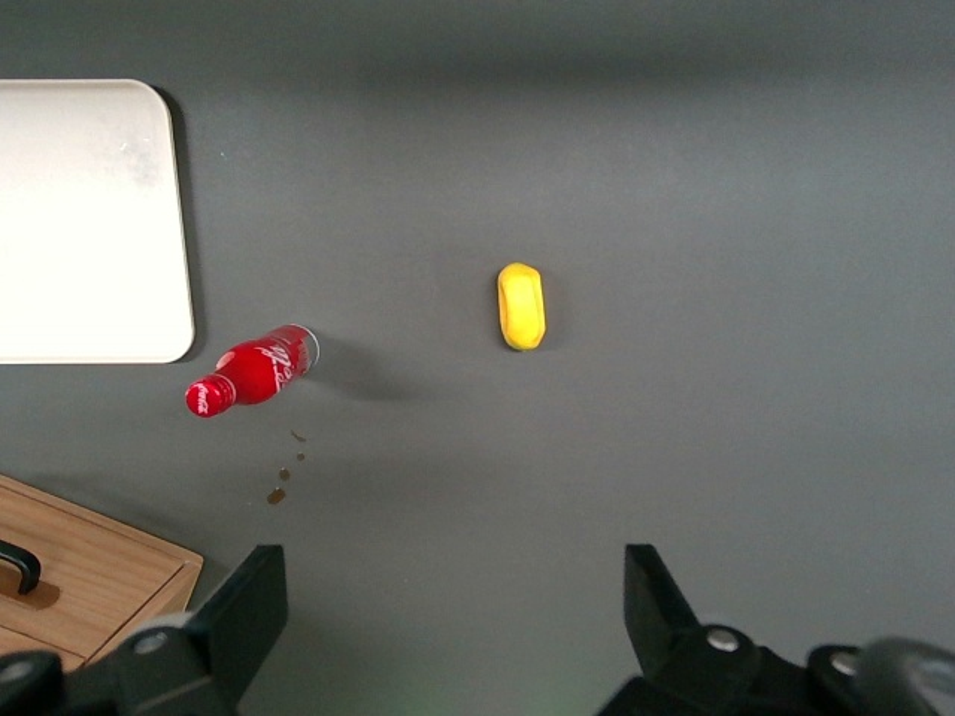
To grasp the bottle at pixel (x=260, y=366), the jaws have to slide left.
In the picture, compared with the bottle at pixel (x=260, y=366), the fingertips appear lower.
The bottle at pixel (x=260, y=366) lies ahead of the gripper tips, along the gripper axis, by 30.9 centimetres.
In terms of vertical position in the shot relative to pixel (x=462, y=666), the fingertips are further up.
